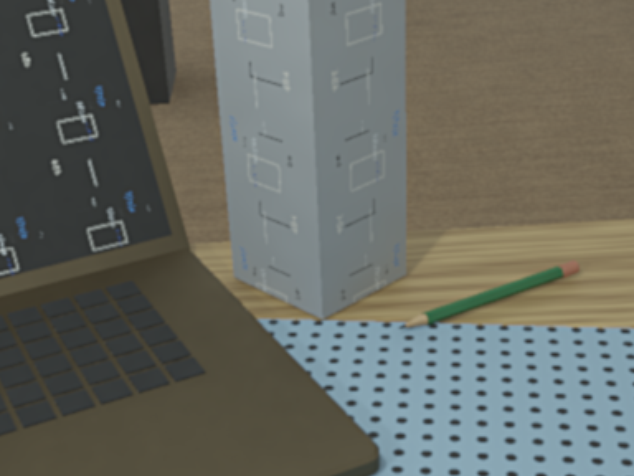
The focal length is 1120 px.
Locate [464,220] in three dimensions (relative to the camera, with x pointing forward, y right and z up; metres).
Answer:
(2.517, 0.329, 0.038)

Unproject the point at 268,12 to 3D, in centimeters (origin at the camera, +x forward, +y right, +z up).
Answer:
(56.4, -2.4, 11.2)

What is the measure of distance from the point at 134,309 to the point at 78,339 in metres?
0.039

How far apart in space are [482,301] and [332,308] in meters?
0.083

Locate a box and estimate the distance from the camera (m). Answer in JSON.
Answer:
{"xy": [312, 95], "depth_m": 0.562}

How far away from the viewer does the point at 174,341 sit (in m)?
0.582

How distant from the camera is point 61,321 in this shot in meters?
0.603

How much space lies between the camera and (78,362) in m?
0.565

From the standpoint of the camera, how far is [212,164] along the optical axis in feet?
9.439

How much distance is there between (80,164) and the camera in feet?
2.173

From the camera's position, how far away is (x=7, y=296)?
633 mm

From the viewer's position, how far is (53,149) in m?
0.658

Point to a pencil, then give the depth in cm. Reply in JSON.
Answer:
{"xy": [492, 295], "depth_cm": 62.5}

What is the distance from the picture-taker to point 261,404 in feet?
1.732
